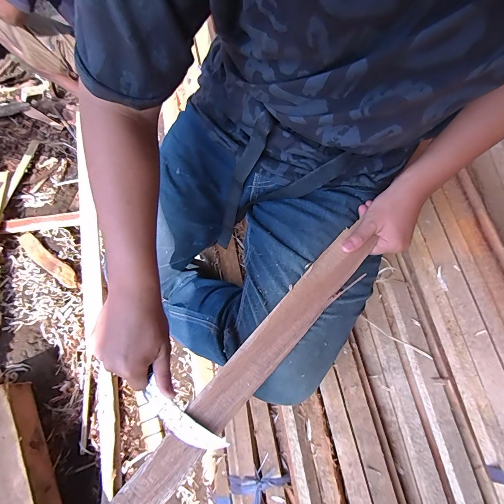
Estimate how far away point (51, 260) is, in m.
0.998
